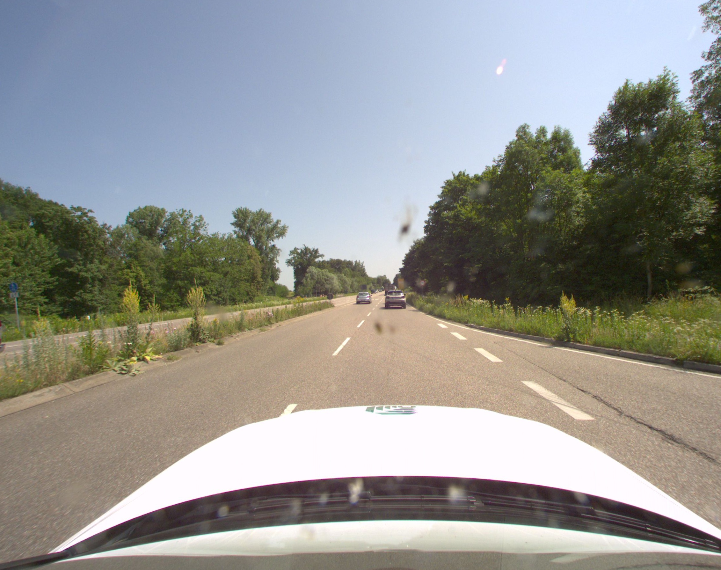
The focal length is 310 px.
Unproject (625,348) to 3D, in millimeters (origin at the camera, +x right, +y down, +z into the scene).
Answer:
(6148, 1454, 6622)

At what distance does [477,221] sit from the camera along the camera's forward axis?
89.1ft

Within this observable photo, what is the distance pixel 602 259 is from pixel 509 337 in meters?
10.6

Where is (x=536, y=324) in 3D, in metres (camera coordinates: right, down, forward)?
(5.52, 1.21, 9.22)

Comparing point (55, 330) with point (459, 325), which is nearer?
point (55, 330)

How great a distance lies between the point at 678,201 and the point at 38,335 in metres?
21.7

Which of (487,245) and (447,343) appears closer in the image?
(447,343)

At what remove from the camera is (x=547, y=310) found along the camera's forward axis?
31.1 ft

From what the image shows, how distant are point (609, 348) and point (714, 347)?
1.71 m

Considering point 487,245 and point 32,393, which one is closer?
point 32,393

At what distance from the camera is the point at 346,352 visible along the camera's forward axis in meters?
7.91

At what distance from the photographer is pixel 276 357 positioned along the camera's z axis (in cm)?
754

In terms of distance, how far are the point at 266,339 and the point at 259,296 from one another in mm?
74521

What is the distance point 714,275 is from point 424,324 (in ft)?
54.9

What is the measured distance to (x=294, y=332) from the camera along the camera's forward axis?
39.5 ft

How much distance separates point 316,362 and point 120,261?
9355 cm

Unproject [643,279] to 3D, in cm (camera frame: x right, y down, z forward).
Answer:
(1431, -26, 1442)

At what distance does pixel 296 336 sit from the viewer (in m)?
10.8

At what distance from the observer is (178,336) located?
8259 mm

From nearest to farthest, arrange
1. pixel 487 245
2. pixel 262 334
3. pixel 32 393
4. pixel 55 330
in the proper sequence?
1. pixel 32 393
2. pixel 55 330
3. pixel 262 334
4. pixel 487 245

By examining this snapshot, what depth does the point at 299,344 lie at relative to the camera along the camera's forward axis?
30.5 ft

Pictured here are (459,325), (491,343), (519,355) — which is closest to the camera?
(519,355)

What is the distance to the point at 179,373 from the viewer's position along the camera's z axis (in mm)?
6361
